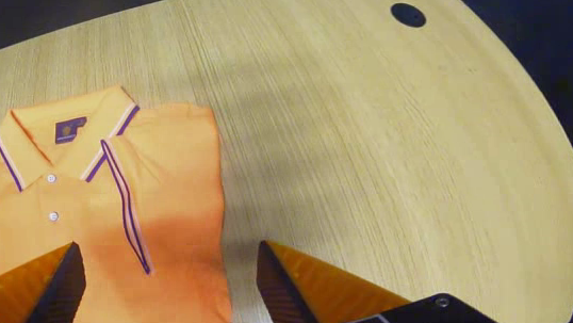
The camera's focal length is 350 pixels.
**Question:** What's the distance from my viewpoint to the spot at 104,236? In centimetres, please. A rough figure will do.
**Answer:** 27 cm

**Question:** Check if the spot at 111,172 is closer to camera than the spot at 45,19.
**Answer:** yes

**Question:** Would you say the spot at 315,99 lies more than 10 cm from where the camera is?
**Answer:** yes

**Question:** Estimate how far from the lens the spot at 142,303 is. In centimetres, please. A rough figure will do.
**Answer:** 25 cm

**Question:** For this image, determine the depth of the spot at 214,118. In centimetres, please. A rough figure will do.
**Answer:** 33 cm

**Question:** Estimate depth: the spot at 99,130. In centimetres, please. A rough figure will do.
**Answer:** 30 cm

